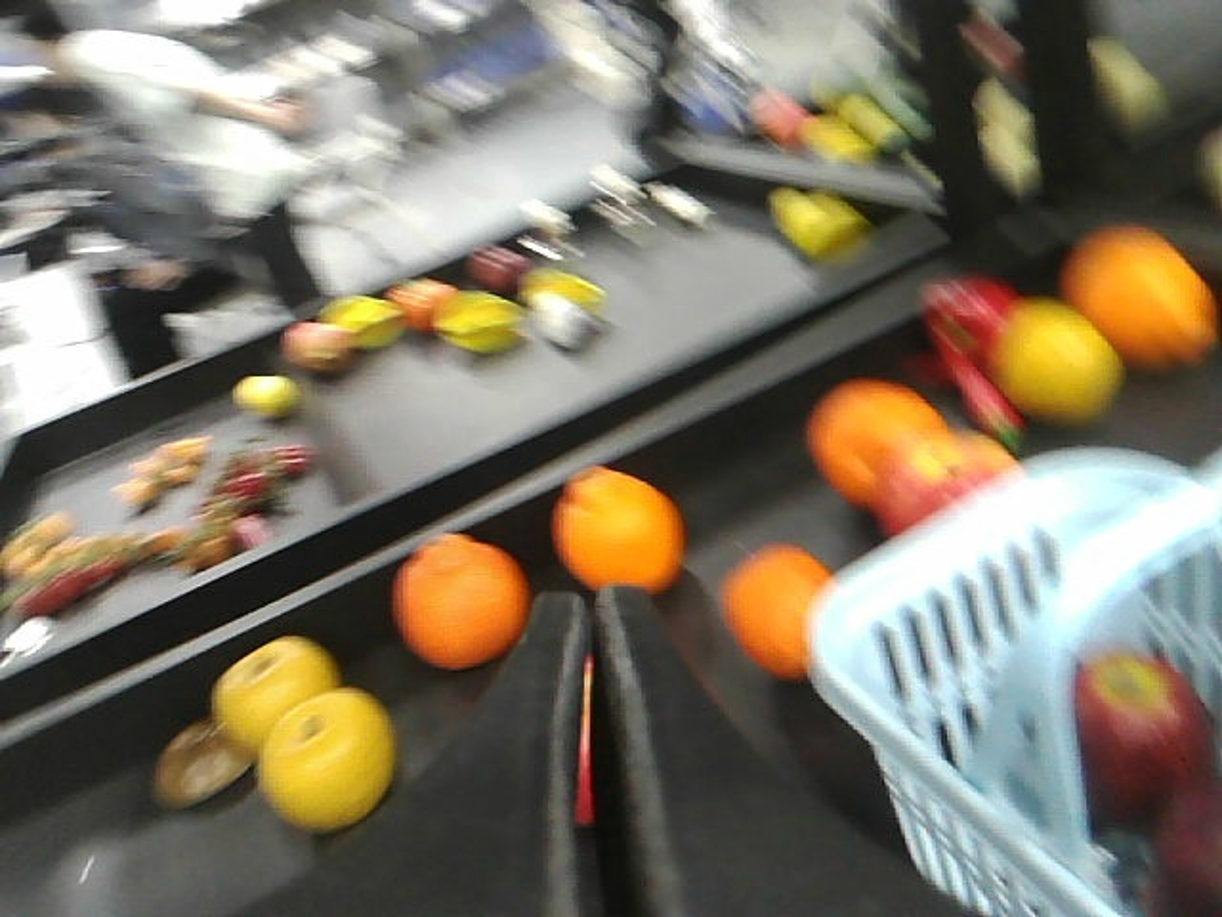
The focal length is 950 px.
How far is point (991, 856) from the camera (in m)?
0.351
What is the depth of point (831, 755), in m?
0.558
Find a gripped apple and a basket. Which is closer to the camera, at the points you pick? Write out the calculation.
Gripped apple: pixel (1142, 721), depth ~ 42.8 cm
Basket: pixel (948, 639), depth ~ 47.4 cm
Depths: 42.8 < 47.4
Answer: gripped apple
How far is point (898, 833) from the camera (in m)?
0.501
